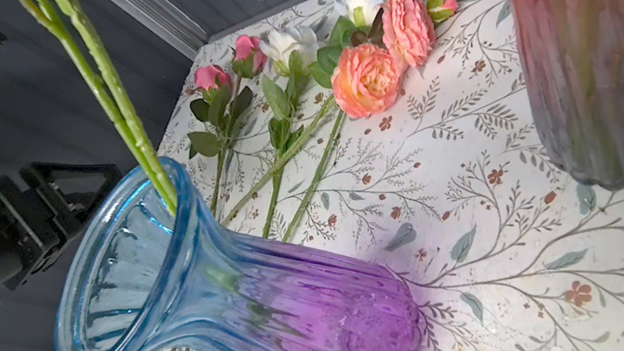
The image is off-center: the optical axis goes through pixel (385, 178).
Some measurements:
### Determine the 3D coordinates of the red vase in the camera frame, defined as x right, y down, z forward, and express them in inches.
4.5, -2.2, 7.9

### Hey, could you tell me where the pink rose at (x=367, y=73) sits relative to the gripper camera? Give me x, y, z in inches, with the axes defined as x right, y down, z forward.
0.0, -3.8, 17.0

